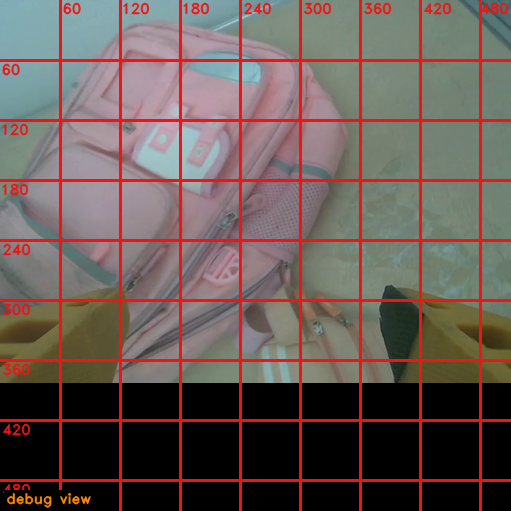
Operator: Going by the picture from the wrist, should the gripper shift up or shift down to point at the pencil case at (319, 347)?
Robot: down
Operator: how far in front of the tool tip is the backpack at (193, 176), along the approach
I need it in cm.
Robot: 20.9
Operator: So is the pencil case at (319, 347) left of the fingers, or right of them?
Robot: right
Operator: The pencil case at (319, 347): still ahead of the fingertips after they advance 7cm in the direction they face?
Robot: Yes.
